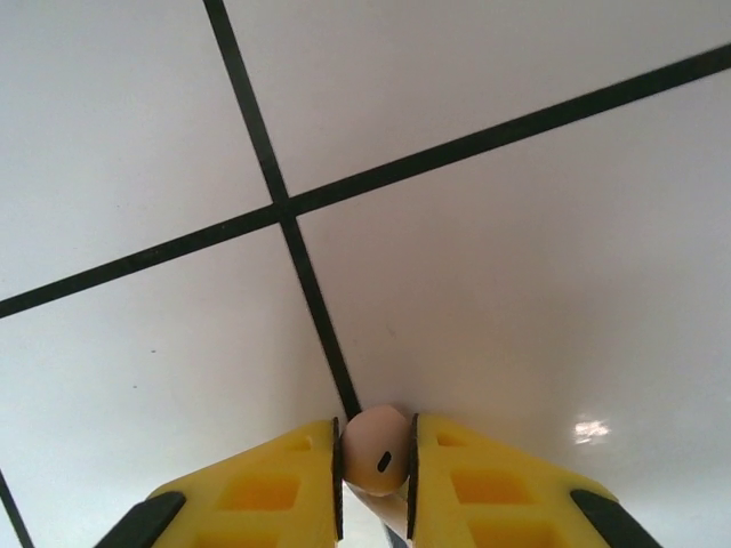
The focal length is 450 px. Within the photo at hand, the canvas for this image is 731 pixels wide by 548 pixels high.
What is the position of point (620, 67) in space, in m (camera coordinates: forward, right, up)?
(0.077, 0.044, 0.036)

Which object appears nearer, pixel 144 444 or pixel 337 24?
pixel 337 24

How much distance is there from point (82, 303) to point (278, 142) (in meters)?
0.060

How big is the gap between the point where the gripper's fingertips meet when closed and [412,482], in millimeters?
16

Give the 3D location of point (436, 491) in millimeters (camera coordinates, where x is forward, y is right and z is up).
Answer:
(63, 10, -30)

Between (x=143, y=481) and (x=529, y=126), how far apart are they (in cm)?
11.8

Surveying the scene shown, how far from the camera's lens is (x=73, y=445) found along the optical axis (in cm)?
11.2

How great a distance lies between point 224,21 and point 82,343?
79 millimetres

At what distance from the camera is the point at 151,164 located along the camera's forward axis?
0.095 metres

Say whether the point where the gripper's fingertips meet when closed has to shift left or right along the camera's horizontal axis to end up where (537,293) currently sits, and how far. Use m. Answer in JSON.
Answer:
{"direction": "right", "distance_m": 0.031}

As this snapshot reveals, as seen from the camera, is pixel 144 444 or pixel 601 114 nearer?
pixel 601 114

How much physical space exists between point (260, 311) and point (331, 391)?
0.075 ft

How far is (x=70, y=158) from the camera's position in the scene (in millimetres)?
98

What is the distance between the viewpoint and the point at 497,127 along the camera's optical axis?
0.082 metres

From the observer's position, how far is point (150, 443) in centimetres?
10.8

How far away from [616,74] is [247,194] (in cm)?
7.2

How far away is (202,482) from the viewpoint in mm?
66

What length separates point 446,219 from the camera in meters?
0.087

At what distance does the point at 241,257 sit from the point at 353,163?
0.031 metres

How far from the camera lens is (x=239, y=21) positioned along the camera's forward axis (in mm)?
87

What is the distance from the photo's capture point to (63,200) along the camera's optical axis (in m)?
0.100

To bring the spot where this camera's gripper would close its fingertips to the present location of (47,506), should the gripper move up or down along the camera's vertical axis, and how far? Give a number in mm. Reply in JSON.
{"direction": "down", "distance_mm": 25}

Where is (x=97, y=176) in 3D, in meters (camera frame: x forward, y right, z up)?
(0.098, -0.058, 0.022)

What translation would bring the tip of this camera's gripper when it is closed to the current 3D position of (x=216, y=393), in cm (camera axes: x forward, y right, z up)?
(0.9, -3.6, 0.8)
